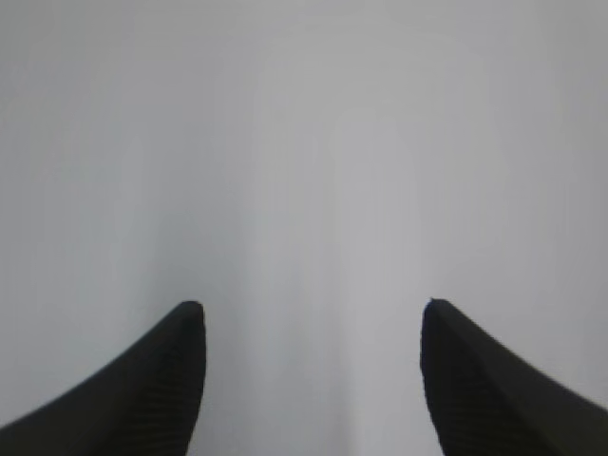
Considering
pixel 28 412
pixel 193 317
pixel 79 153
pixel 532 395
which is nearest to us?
pixel 532 395

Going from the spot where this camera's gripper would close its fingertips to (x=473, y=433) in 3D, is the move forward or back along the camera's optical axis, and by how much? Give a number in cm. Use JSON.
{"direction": "back", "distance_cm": 3.2}

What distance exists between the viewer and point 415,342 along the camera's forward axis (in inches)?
12.06

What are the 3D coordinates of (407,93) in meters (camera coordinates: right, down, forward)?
(0.085, -0.099, 0.389)

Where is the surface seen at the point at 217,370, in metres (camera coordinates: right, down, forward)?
(-0.056, 0.101, 0.301)

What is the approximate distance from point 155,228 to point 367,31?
25.0 centimetres

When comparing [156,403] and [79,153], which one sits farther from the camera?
[79,153]

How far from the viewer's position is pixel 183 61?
40.7 centimetres

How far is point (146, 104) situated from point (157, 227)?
0.112 m

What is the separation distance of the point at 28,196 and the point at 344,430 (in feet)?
0.925

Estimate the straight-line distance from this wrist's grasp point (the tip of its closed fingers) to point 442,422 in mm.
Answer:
36

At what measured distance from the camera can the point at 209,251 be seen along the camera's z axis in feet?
1.098

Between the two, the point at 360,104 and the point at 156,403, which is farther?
the point at 360,104

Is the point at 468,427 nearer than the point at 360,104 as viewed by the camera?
Yes

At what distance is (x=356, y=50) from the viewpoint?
40.9 cm

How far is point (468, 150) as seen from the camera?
366mm

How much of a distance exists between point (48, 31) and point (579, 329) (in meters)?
0.486

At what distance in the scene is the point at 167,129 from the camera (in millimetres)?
378

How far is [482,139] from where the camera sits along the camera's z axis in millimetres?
370

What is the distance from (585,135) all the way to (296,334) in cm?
27.3

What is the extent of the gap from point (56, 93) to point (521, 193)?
0.380 meters

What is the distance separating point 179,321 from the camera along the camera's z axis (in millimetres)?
104

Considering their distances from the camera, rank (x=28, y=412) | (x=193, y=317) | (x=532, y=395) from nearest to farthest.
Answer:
(x=532, y=395) → (x=193, y=317) → (x=28, y=412)

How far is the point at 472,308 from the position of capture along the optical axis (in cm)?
31.5

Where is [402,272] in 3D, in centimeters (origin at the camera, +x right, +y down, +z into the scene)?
(6.8, 4.2, 32.6)

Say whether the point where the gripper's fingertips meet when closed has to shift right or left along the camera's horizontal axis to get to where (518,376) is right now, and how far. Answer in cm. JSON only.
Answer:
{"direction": "right", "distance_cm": 3.5}

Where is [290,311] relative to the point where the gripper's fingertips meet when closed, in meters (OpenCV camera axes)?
(-0.012, 0.035, 0.195)
